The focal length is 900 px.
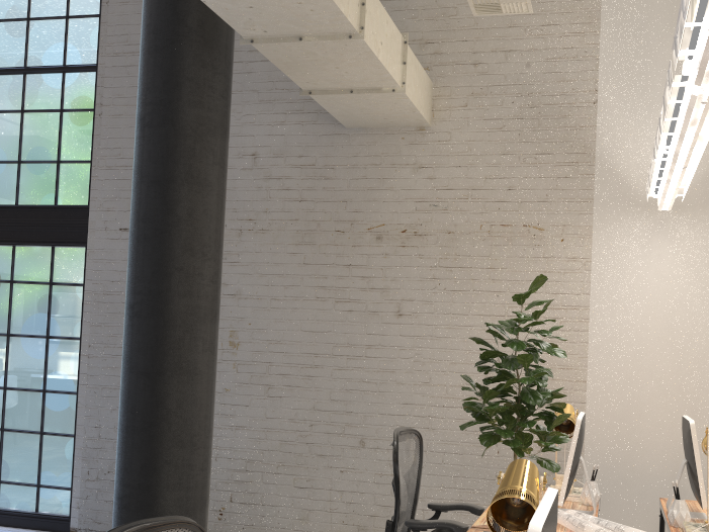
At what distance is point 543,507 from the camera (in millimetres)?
1671

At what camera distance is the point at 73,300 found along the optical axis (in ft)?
23.1

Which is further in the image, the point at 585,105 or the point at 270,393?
the point at 270,393

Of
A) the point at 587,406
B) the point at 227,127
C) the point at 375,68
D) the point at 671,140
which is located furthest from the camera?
the point at 587,406

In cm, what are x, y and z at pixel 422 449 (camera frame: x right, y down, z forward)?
(36, 99, 476)

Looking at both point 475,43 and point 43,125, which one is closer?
point 475,43

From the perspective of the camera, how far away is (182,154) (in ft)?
16.3

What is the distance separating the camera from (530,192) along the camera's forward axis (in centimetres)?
581

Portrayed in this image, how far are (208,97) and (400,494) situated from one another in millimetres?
2412

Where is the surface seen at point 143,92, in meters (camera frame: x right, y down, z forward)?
(-1.17, -0.96, 5.09)

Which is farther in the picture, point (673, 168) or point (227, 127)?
point (227, 127)

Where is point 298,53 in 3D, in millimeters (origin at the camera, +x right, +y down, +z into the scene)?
(-285, -1092, 4694)

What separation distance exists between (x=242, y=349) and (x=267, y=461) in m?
0.80

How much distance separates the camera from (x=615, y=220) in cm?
564

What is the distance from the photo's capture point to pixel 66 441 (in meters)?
6.93

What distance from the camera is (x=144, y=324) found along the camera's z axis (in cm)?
490

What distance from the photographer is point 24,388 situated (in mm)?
7074

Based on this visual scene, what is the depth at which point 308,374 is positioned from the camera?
6.10m

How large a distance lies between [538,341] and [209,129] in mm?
2427

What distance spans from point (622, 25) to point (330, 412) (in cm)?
315

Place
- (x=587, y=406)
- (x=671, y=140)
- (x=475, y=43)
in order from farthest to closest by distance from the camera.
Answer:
(x=475, y=43), (x=587, y=406), (x=671, y=140)

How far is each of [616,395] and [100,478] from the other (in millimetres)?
3669

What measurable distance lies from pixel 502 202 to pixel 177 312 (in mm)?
2250
